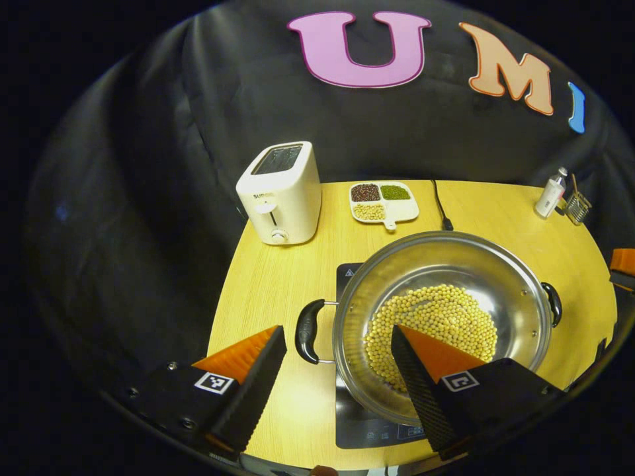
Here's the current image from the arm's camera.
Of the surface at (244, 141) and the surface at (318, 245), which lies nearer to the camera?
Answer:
surface at (318, 245)
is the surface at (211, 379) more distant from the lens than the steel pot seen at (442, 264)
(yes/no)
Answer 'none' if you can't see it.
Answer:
No
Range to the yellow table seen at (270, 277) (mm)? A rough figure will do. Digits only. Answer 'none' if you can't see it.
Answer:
388
